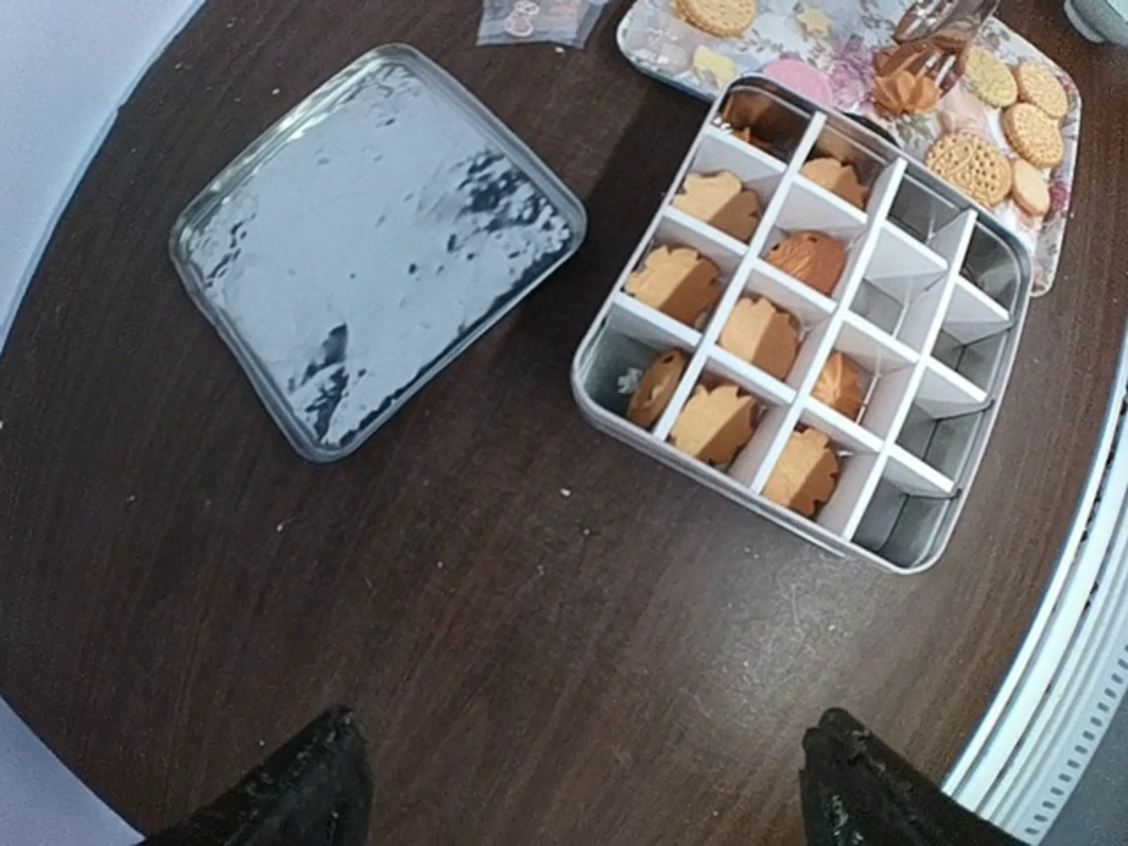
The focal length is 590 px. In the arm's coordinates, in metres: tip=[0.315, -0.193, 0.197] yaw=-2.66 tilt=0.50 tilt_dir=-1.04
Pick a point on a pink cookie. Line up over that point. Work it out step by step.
Pink cookie: pixel (797, 74)
Going straight down, the gripper lands at: (594, 579)
Offset right in the image ≈ 0.116 m
Offset up in the image ≈ 0.277 m
Image right, in the arm's axes = (cos(yaw), sin(yaw)) = (cos(-2.66), sin(-2.66)) = (-0.886, -0.463)
Image up, in the arm's axes = (-sin(yaw), cos(yaw)) = (0.463, -0.886)
Move = offset right × image right + offset up × image up = 0.116 × (-0.886, -0.463) + 0.277 × (0.463, -0.886) = (0.025, -0.299) m
Target = tip + move = (0.315, -0.193) + (0.025, -0.299) = (0.340, -0.492) m
Distance to move = √(0.025² + (-0.299)²) = 0.300 m
Lined up before moving (within 0.02 m)? 0.300 ≥ 0.02, so no
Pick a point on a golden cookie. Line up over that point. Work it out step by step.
Golden cookie: pixel (1031, 133)
Going straight down, the gripper lands at: (594, 579)
Offset right in the image ≈ 0.289 m
Offset up in the image ≈ 0.270 m
Image right, in the arm's axes = (cos(yaw), sin(yaw)) = (cos(-2.66), sin(-2.66)) = (-0.886, -0.463)
Image up, in the arm's axes = (-sin(yaw), cos(yaw)) = (0.463, -0.886)
Move = offset right × image right + offset up × image up = 0.289 × (-0.886, -0.463) + 0.270 × (0.463, -0.886) = (-0.131, -0.373) m
Target = tip + move = (0.315, -0.193) + (-0.131, -0.373) = (0.184, -0.566) m
Distance to move = √((-0.131)² + (-0.373)²) = 0.395 m
Lined up before moving (within 0.02 m)? 0.395 ≥ 0.02, so no
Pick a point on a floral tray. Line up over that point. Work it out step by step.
Floral tray: pixel (672, 51)
Going straight down, the gripper lands at: (594, 579)
Offset right in the image ≈ 0.043 m
Offset up in the image ≈ 0.280 m
Image right, in the arm's axes = (cos(yaw), sin(yaw)) = (cos(-2.66), sin(-2.66)) = (-0.886, -0.463)
Image up, in the arm's axes = (-sin(yaw), cos(yaw)) = (0.463, -0.886)
Move = offset right × image right + offset up × image up = 0.043 × (-0.886, -0.463) + 0.280 × (0.463, -0.886) = (0.092, -0.268) m
Target = tip + move = (0.315, -0.193) + (0.092, -0.268) = (0.407, -0.461) m
Distance to move = √(0.092² + (-0.268)²) = 0.283 m
Lined up before moving (within 0.02 m)? 0.283 ≥ 0.02, so no
